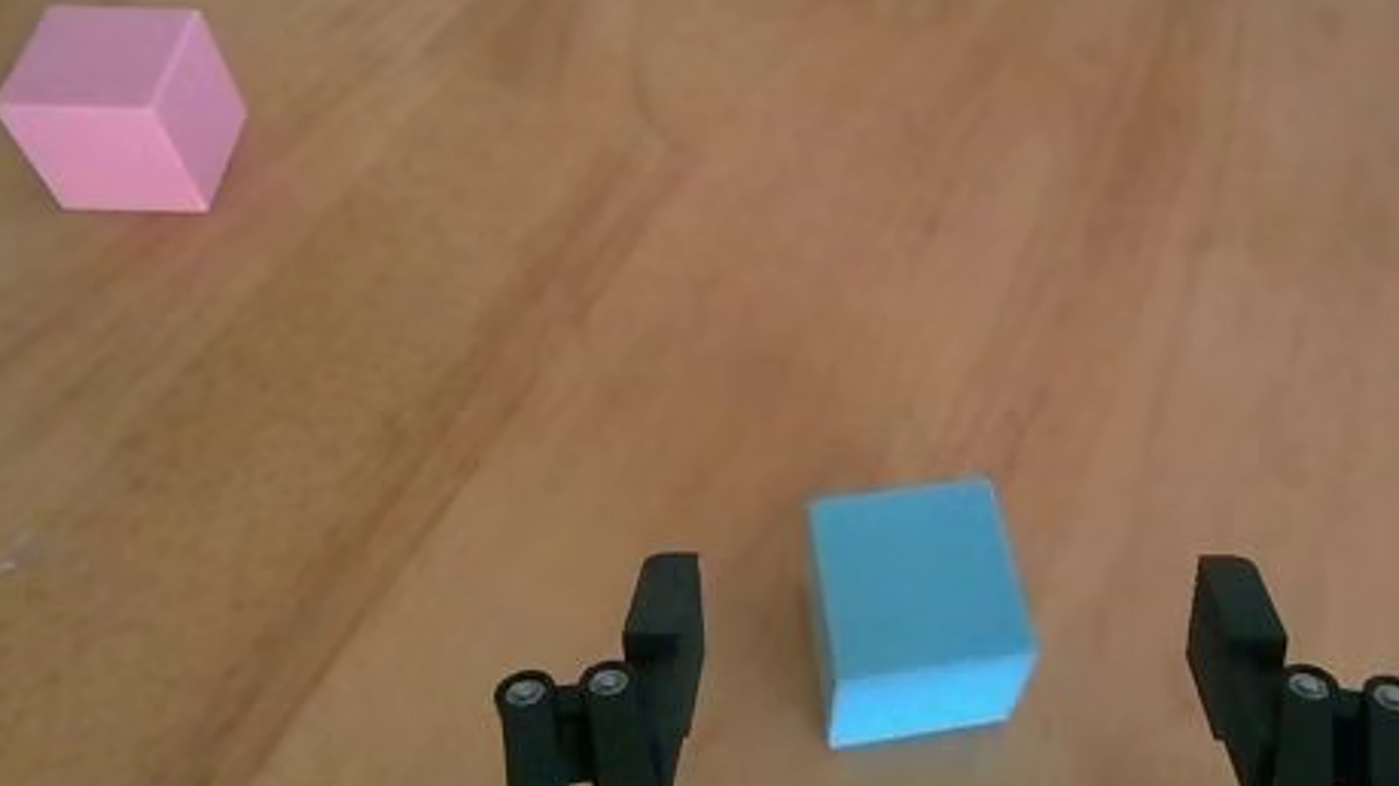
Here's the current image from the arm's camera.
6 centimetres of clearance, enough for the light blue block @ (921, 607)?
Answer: Yes
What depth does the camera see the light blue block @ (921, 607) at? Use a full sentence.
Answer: The photo places the light blue block @ (921, 607) at a depth of 17.9 centimetres.
